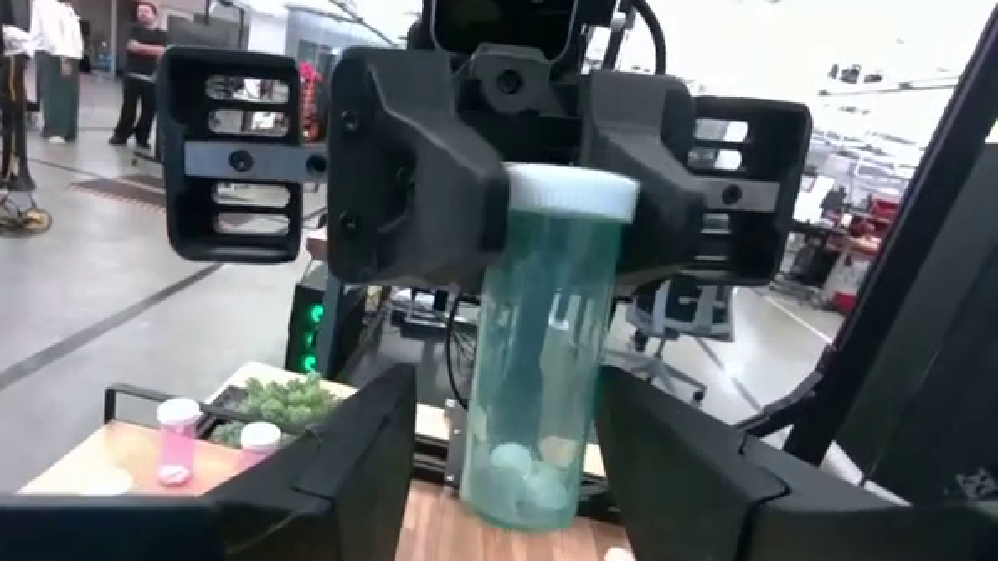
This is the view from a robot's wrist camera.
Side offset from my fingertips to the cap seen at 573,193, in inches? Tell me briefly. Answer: 0.4 inches to the right.
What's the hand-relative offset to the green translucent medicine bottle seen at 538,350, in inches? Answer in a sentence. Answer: 0.1 inches to the right, 0.5 inches up and 0.3 inches back to get there.
